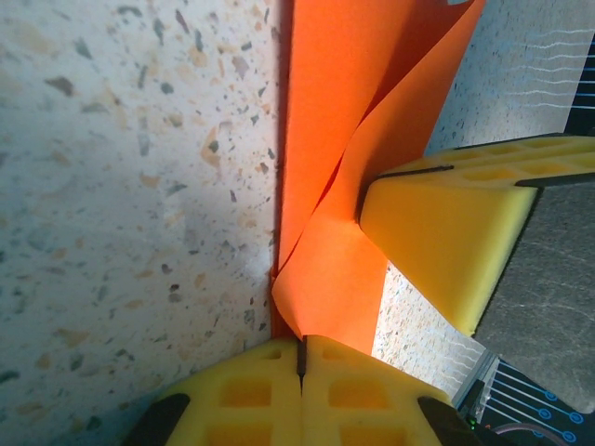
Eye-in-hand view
The distance from pixel column 495, row 216 to the counter @ column 139, row 186 is 6.4 cm.
Measured from the camera, the counter @ column 139, row 186 is 5.2 cm away.
Ranking pixel column 125, row 258 and pixel column 270, row 256 by depth, the farther comes out as pixel column 270, row 256.
Along the camera's viewing axis, the paper plane @ column 325, row 139 is 8.0 cm out.
The camera sees pixel column 249, row 122 at a depth of 6.5 cm.
Looking through the camera, pixel column 219, row 211 is about 6.5 cm away.
The camera is separated from pixel column 495, row 216 by 7.0 cm.
